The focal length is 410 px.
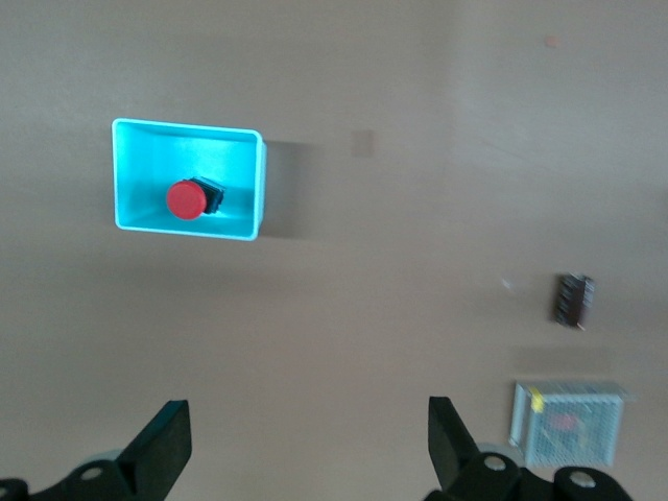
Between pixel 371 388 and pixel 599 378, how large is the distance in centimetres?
30.0

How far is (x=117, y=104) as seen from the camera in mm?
450

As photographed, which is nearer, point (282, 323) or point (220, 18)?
point (220, 18)

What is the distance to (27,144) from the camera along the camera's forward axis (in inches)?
18.03

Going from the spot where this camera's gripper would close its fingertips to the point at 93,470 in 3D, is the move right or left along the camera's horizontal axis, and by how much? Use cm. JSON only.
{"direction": "left", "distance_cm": 5.2}

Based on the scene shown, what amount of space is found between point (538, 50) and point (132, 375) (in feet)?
2.041

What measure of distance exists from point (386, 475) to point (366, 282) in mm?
281

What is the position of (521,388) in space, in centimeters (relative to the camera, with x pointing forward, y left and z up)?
(51.6, -23.6, -17.2)

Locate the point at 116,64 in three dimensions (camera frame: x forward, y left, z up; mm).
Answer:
(440, 243, 210)

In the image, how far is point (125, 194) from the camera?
41.4cm

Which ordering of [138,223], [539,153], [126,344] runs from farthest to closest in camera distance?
[126,344], [539,153], [138,223]

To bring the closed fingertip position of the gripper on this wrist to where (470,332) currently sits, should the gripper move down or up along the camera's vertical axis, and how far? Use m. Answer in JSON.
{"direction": "down", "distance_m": 0.036}

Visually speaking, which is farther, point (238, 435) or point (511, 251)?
point (238, 435)

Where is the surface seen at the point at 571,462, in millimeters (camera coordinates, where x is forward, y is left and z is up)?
(516, -301, -268)

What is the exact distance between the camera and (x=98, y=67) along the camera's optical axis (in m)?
0.440

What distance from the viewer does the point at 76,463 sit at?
1.802 ft

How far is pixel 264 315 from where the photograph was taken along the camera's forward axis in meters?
0.504

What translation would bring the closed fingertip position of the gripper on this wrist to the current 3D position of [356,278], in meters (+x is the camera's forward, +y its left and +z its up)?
(0.330, -0.034, 0.034)

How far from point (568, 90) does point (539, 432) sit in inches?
16.15

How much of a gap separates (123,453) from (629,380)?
616 mm

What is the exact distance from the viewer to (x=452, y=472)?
11.8cm

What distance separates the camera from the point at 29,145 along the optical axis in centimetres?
45.8

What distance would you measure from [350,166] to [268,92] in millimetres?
122

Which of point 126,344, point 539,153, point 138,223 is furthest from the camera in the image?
point 126,344

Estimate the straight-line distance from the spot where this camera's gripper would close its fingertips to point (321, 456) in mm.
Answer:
441

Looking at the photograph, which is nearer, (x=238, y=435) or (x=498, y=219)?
(x=498, y=219)

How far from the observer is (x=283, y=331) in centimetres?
50.9
